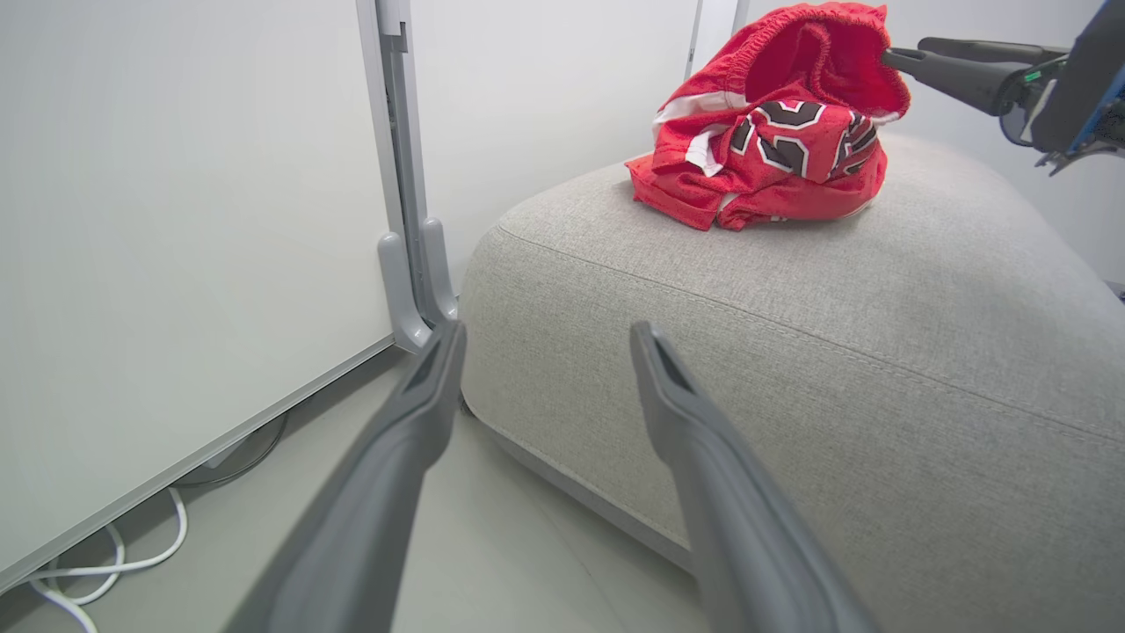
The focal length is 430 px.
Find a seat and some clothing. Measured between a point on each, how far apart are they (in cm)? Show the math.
Seat: pixel (790, 308), depth ≈ 28.6 cm
Clothing: pixel (773, 133), depth ≈ 31.0 cm
Gap across the image ≈ 12.7 cm
Depth gap = 31.0 - 28.6 = 2.4 cm
Straight-line distance = √(gap across the image² + depth gap²) = √(12.7² + 2.4²) = 12.9 cm
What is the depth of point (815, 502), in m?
0.279
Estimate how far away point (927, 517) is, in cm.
24.2
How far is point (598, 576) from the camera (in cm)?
46.2
